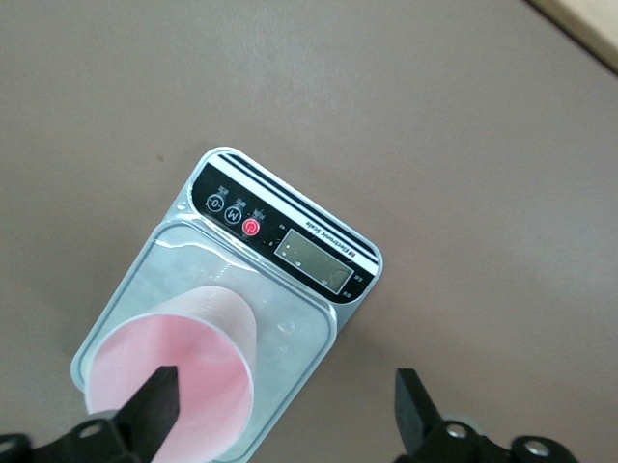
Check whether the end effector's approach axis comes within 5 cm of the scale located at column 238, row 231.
no
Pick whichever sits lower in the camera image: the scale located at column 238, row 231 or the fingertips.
the fingertips
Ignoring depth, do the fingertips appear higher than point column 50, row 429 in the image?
yes
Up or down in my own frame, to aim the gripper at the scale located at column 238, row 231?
up
